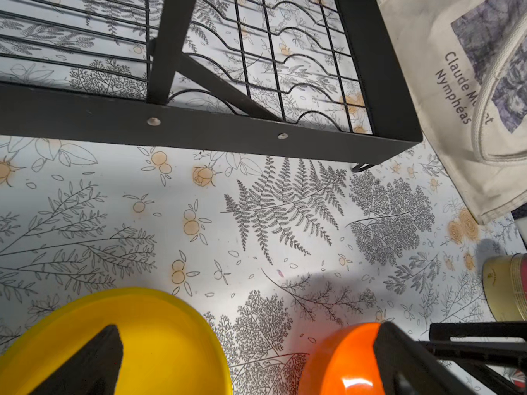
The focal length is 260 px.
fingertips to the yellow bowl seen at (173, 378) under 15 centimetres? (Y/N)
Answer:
Y
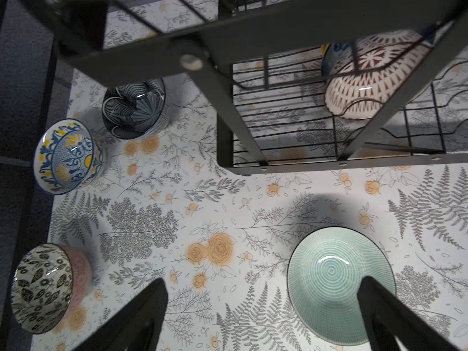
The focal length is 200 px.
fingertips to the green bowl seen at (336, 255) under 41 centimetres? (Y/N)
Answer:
Y
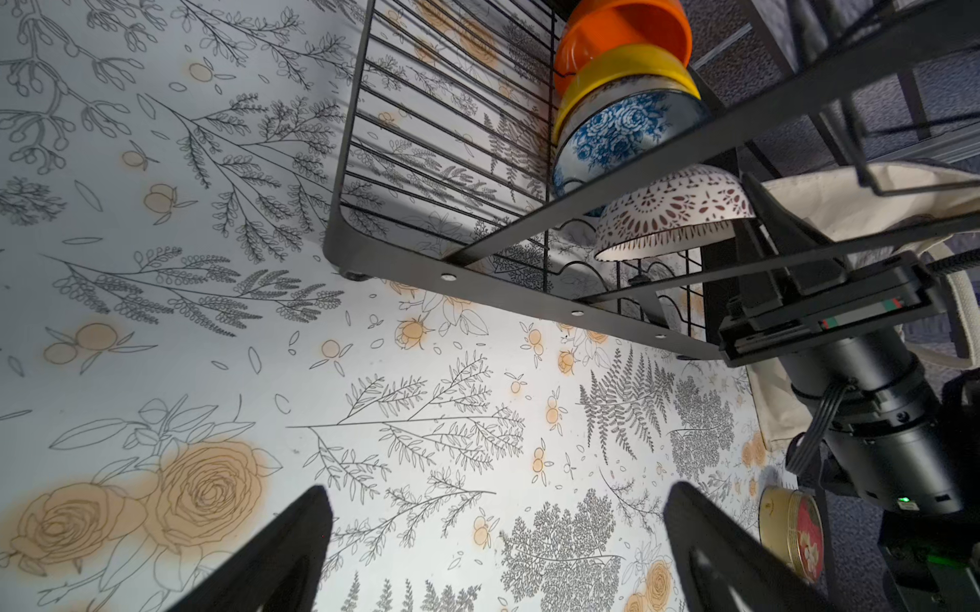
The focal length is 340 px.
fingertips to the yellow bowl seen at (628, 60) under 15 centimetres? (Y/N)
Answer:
N
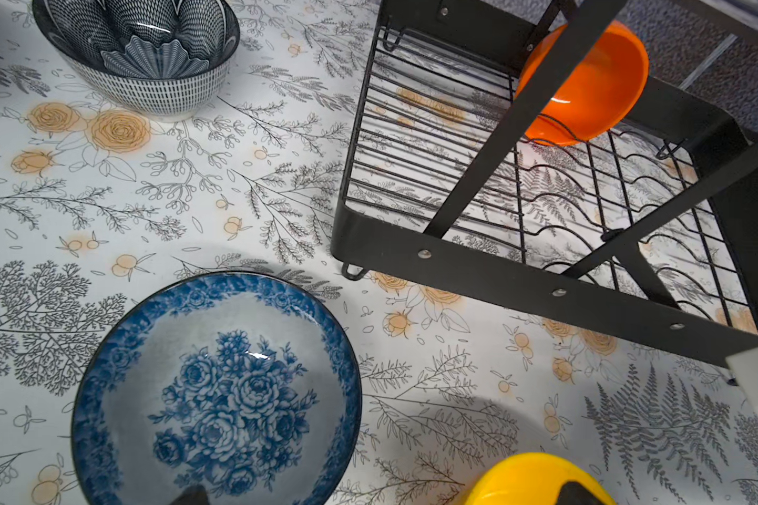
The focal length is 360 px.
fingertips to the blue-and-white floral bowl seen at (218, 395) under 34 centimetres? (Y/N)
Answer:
Y
